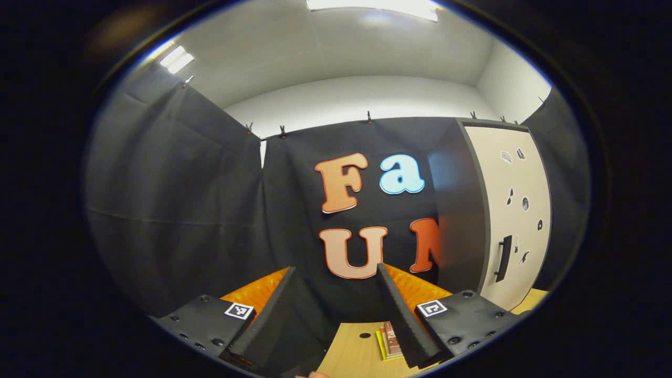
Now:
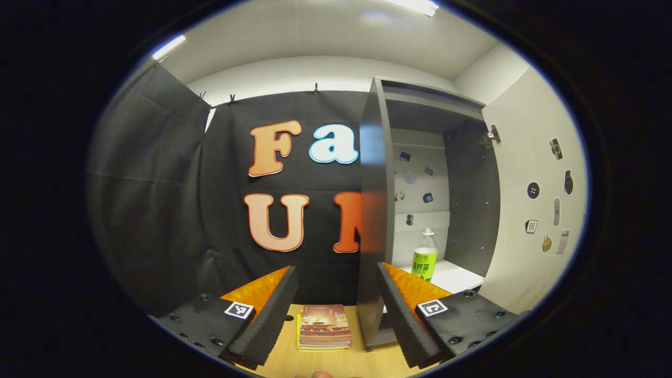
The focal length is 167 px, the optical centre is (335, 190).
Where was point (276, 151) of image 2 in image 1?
[347, 186]
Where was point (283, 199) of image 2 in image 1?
[362, 232]
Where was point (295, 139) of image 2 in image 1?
[363, 173]
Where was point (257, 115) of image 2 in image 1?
[316, 149]
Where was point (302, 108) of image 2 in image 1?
[362, 140]
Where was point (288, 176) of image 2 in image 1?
[363, 210]
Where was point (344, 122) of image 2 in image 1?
[407, 151]
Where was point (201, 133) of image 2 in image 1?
[259, 169]
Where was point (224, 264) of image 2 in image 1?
[298, 297]
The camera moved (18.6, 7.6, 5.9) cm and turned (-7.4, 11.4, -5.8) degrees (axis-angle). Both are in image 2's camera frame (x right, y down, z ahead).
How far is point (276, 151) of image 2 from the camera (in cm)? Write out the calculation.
In image 1: (347, 186)
Lens distortion: too large to triangulate
Depth ≈ 75.0 cm
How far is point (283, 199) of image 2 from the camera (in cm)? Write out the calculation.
In image 1: (362, 232)
Lens distortion: too large to triangulate
Depth ≈ 70.8 cm
